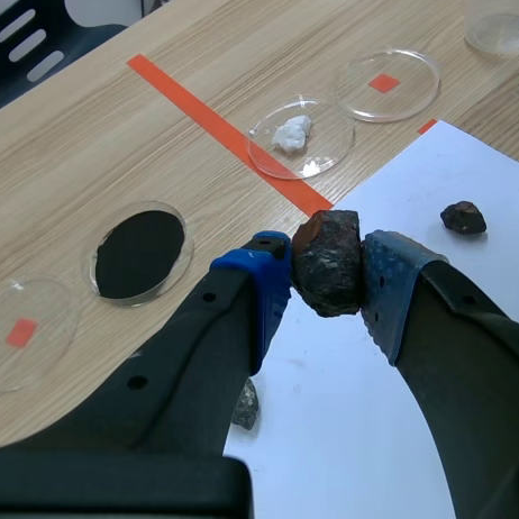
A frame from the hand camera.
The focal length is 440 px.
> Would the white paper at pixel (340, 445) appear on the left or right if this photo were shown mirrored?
left
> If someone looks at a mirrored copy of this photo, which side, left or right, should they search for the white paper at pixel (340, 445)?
left
